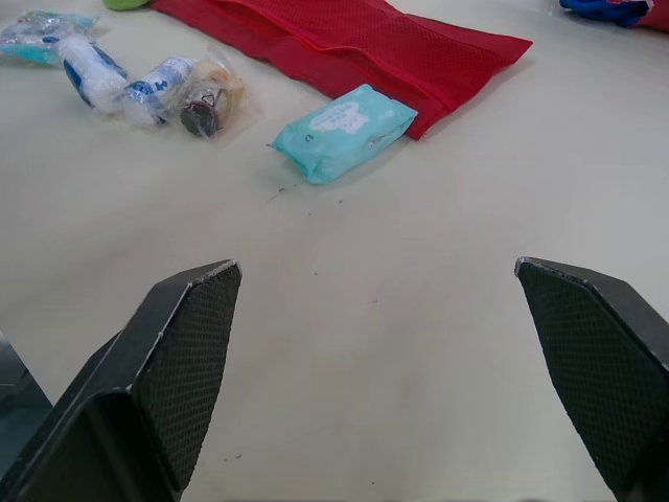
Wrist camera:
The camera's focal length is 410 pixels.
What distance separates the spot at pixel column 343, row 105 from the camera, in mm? About 279 millimetres from the camera.
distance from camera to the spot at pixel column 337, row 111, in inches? 10.8 inches, roughly.
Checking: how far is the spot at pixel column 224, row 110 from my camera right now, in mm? Looks like 301 millimetres.
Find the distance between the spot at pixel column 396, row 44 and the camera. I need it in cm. It's 36.5 centimetres away.
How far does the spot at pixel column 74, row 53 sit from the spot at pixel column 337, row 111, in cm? About 21.8 centimetres.
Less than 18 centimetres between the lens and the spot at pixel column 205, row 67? no
